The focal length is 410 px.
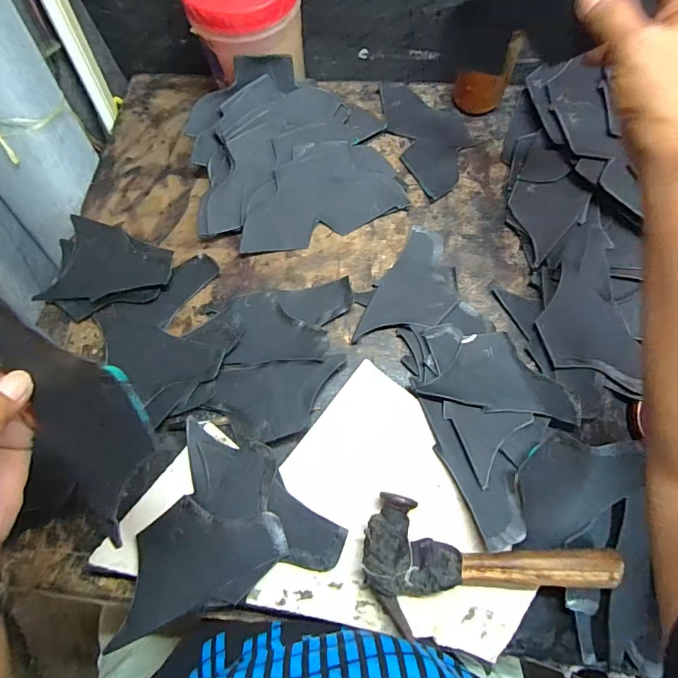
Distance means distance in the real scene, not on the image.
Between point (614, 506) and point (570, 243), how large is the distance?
254mm

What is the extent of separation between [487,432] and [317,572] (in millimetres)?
183

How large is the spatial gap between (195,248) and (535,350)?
381mm

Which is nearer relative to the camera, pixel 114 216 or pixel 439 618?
pixel 439 618

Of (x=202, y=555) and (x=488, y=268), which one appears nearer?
(x=202, y=555)

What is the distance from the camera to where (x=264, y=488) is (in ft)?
1.141

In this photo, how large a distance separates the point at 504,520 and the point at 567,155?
15.01 inches

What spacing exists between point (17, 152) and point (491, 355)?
536 mm

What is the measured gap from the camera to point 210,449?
1.177ft

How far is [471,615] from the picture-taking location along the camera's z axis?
32.0 cm

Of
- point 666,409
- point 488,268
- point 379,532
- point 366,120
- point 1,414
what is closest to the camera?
point 1,414

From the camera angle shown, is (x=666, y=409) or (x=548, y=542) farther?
(x=548, y=542)

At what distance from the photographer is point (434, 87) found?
538 mm

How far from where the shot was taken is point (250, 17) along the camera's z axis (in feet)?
1.352

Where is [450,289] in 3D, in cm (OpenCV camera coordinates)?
(11.7, -5.2, 43.3)

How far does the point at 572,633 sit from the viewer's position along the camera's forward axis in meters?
0.328

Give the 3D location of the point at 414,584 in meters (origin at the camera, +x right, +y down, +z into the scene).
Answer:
(0.055, 0.179, 0.301)

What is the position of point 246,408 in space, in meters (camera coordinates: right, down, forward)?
(-0.088, 0.066, 0.390)

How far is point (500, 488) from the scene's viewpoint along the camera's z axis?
13.33 inches

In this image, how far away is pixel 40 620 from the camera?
3.171 feet

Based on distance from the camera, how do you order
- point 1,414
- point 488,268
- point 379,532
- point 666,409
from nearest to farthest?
point 1,414
point 666,409
point 379,532
point 488,268

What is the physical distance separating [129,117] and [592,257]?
1.935 ft

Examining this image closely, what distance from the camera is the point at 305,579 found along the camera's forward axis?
13.04 inches
